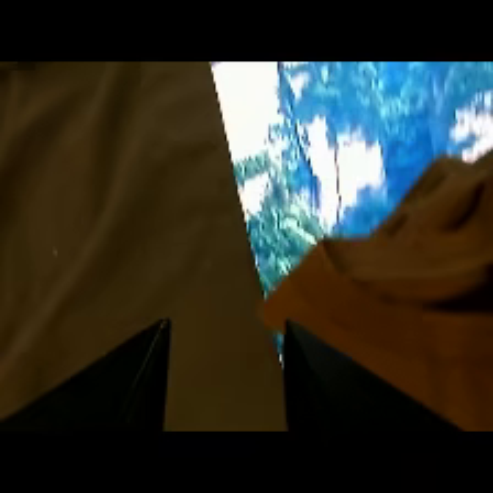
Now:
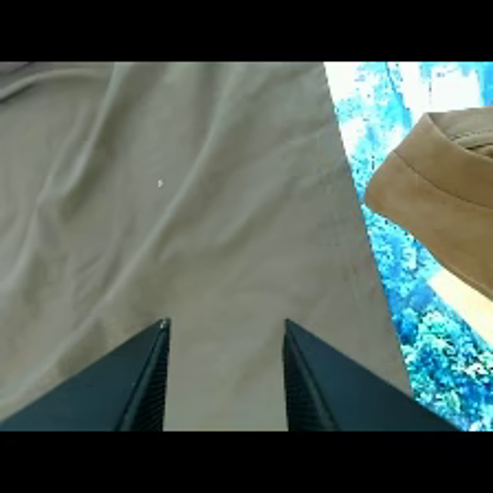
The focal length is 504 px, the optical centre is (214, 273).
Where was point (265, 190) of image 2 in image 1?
[166, 273]
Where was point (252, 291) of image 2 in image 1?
hidden
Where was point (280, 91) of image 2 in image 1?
[182, 168]
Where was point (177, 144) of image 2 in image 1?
[73, 215]
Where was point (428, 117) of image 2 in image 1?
[321, 247]
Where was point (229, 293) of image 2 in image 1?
hidden
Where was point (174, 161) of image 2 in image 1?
[71, 234]
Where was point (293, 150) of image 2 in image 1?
[195, 233]
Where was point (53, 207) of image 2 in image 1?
out of view
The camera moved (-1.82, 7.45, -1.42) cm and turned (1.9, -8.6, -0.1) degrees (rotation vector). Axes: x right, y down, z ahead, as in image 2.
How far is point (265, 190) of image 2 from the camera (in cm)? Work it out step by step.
Match in image 1: (166, 273)
Lens distortion: small
Corrected for the turn = (166, 273) rotated by (-1.9, 8.6, 0.1) degrees = (242, 290)
Disparity in y = 290 − 190 = 100 px
Pixels from centre = 290 − 273 = 17 px
Depth = (focal length × move down − pixels from centre × move ahead) / disparity = (504 × 7.45 − 17 × (-1.42)) / 100 = (3754.8 − (-24.14)) / 100 = 3778.94 / 100 = 37.8 cm
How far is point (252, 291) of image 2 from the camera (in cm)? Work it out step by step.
Match in image 1: hidden, so can't triangulate
Depth ≈ 38.0 cm
